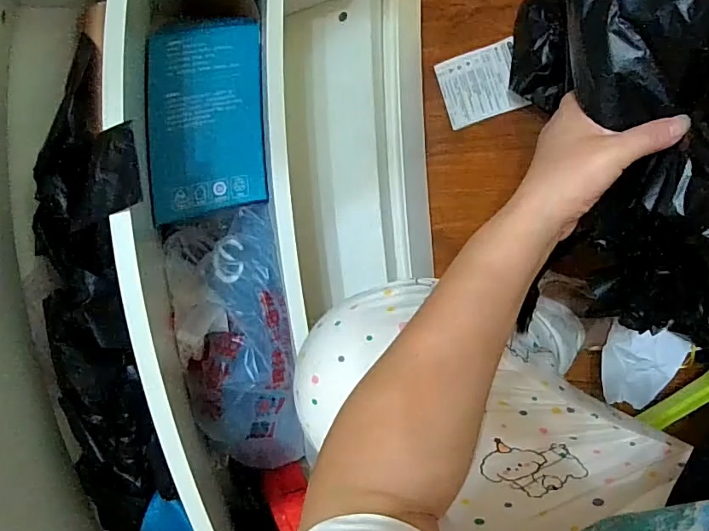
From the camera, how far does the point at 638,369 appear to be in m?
0.612

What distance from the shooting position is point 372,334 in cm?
35.7

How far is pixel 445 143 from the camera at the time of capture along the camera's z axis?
0.756 m

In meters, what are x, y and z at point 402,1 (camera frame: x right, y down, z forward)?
(0.039, -0.375, 0.681)

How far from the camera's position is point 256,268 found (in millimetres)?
563

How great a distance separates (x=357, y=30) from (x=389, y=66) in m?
0.069

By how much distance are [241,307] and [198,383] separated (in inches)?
3.82

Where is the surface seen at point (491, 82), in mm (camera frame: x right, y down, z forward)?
(172, -258, 682)

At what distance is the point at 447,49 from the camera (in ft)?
2.366

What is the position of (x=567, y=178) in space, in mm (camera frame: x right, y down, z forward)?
(117, -52, 278)

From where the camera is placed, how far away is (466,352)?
0.934 feet

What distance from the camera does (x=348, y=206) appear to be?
72.0 cm

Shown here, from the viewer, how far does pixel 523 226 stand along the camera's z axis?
11.22 inches

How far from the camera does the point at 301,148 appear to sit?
0.766 metres

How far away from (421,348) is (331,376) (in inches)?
3.51
